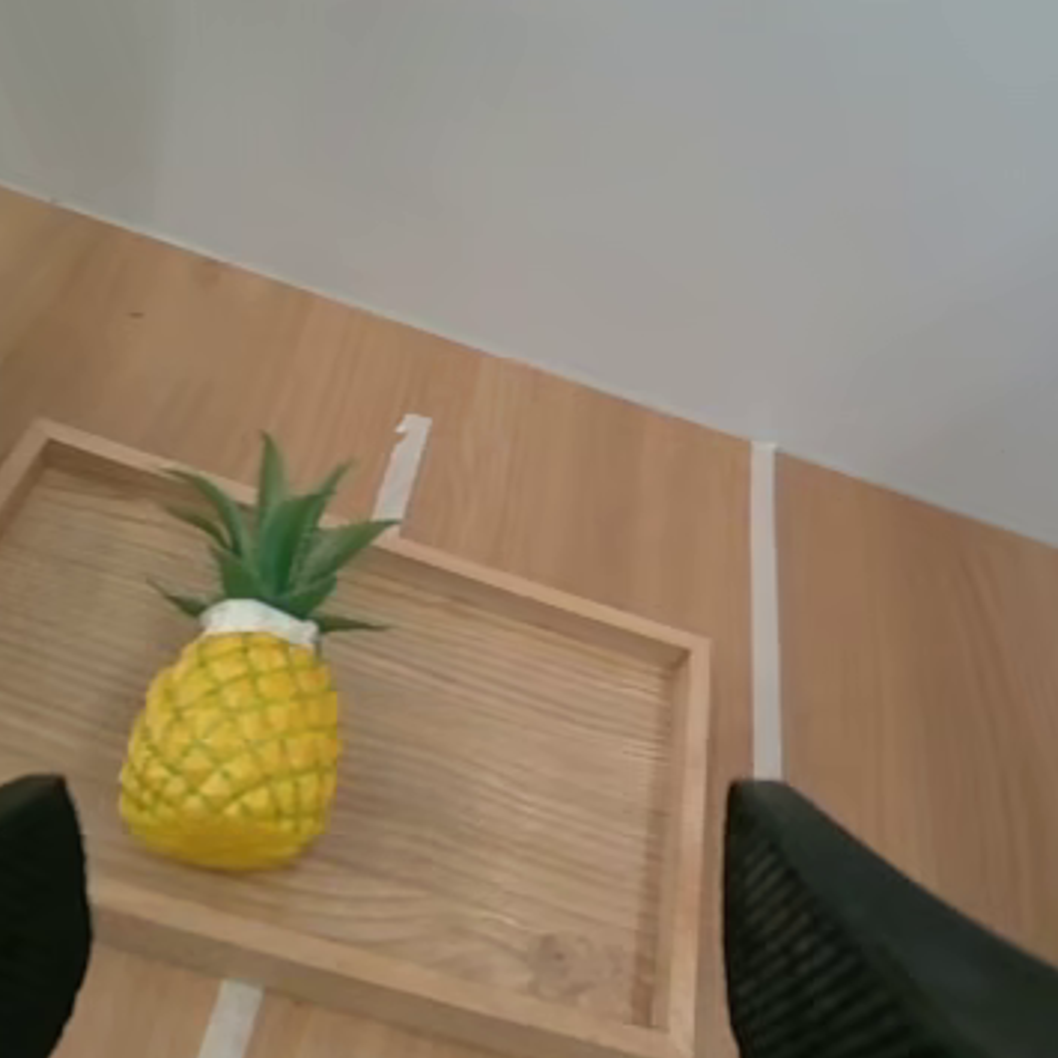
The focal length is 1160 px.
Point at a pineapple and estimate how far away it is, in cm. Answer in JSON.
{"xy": [233, 755], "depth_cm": 30.5}
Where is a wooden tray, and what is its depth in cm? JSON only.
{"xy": [499, 889], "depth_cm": 36.2}
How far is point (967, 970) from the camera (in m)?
0.074
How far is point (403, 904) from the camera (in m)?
0.350
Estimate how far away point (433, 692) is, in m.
0.402
